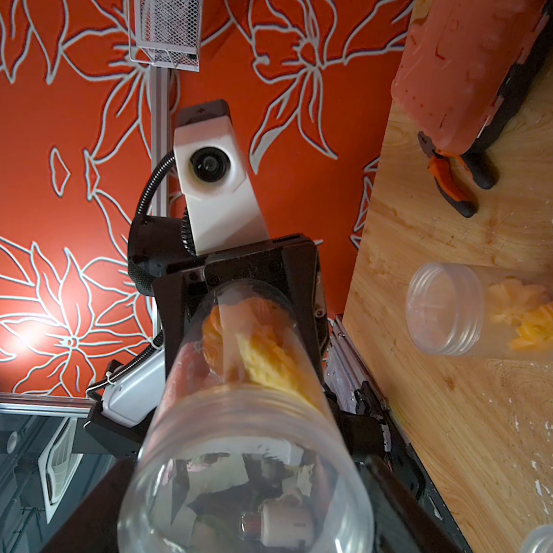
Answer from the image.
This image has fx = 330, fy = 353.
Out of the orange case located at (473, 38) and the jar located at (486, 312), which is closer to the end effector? the jar
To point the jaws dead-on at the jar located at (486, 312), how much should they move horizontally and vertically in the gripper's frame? right by 154 mm and down by 22 mm
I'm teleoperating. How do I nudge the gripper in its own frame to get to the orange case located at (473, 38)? right by 210 mm, up by 146 mm and forward by 317 mm
